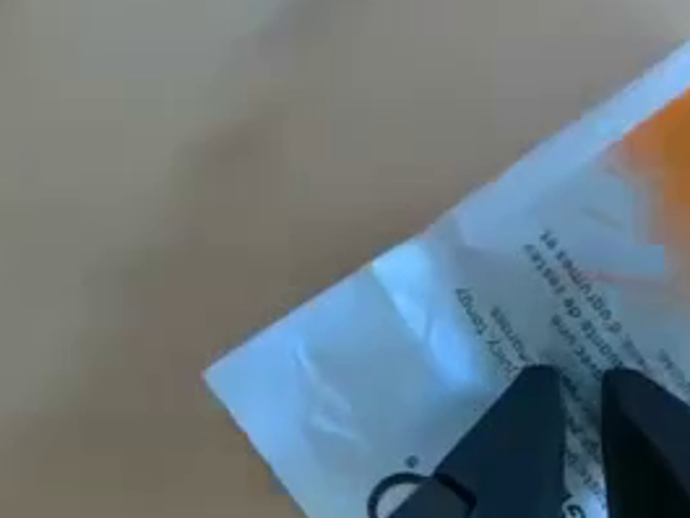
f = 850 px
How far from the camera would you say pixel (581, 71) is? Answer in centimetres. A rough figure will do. about 10 centimetres
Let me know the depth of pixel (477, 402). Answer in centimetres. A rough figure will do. about 10 centimetres
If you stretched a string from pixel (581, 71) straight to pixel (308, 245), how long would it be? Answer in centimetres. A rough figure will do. about 4 centimetres
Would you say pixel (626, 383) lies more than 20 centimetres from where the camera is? no
